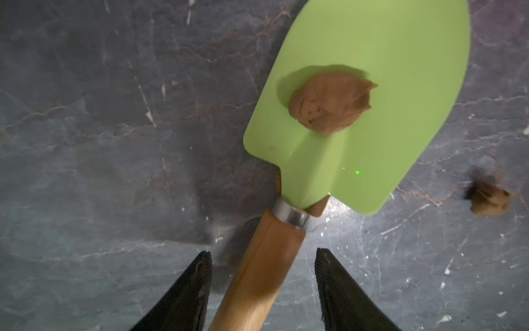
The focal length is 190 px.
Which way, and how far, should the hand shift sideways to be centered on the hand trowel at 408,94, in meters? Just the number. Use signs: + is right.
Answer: 0.064
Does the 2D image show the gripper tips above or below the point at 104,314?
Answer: above
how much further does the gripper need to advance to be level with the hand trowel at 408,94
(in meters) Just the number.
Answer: 0.023
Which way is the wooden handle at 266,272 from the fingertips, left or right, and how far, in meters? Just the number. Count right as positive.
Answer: 0.001
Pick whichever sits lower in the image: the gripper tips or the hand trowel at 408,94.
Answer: the gripper tips
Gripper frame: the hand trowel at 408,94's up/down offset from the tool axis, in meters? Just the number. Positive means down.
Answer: -0.075
